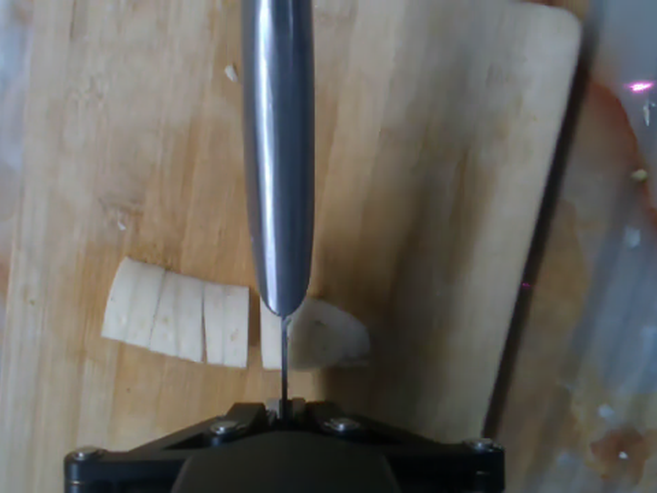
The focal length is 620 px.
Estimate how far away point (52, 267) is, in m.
0.290
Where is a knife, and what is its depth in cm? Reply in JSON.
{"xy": [278, 151], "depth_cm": 14.3}
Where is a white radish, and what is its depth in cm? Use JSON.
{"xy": [230, 325], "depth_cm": 27.6}
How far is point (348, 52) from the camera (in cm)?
26.7
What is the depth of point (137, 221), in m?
0.284
